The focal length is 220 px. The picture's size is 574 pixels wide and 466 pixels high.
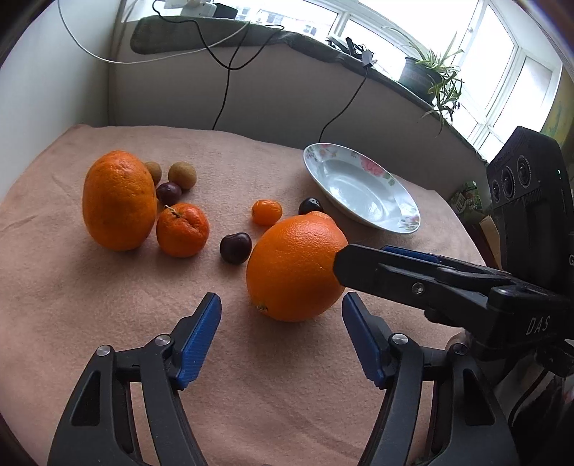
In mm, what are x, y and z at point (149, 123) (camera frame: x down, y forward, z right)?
(-248, 363, -286)

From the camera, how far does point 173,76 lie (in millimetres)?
302

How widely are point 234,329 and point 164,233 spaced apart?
8.0cm

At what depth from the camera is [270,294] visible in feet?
0.382

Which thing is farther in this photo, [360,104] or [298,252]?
[360,104]

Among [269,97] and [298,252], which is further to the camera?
[269,97]

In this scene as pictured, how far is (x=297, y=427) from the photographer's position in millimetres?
97

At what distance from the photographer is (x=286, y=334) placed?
0.138m

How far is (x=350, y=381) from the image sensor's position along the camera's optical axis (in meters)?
0.125

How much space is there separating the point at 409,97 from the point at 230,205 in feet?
1.726

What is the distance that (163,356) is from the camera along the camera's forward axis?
0.208 feet

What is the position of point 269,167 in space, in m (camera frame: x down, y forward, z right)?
(-0.089, 0.266, -0.017)

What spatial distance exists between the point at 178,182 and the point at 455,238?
47.2cm

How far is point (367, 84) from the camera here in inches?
14.74

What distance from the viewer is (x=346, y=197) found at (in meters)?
0.272

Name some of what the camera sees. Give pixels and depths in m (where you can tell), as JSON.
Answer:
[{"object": "kumquat", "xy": [266, 212], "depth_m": 0.191}, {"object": "potted plant", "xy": [427, 77], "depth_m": 0.388}, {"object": "floral plate", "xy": [380, 215], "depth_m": 0.272}, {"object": "big round orange", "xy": [296, 269], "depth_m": 0.114}, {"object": "white wall", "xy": [54, 82]}]

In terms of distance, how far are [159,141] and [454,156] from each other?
0.847m

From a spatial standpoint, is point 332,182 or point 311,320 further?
point 332,182
